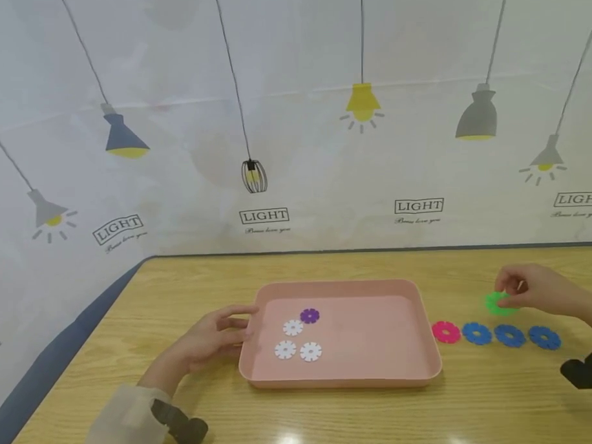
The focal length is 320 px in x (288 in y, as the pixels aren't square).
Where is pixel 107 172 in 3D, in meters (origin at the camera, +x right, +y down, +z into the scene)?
(-0.325, -0.095, 0.591)

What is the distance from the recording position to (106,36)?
48.4cm

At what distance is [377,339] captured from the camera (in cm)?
48.5

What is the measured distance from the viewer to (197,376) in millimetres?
479

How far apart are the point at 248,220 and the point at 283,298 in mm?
177

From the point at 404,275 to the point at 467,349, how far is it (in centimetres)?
17.5

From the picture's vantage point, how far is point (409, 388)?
0.42 meters

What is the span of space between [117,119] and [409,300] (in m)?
0.58

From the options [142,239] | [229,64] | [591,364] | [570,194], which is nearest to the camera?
[591,364]

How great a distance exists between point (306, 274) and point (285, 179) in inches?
8.15

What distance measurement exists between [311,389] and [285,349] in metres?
0.07

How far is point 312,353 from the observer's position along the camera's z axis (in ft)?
1.57

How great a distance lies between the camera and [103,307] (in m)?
0.62

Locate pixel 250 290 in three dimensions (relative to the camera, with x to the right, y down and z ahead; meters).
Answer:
(-0.083, 0.144, 0.616)

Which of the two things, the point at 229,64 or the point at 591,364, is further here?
the point at 229,64

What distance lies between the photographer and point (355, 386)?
436 millimetres

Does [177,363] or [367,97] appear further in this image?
[367,97]

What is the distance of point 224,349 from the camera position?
1.569 feet

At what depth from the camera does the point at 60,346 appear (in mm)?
553

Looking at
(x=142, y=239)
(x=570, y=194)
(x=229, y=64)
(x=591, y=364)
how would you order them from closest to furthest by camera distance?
(x=591, y=364) → (x=229, y=64) → (x=570, y=194) → (x=142, y=239)

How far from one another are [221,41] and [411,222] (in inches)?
17.97

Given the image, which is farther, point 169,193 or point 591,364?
point 169,193

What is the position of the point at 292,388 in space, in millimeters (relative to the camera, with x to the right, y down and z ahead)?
(-4, 253, 442)
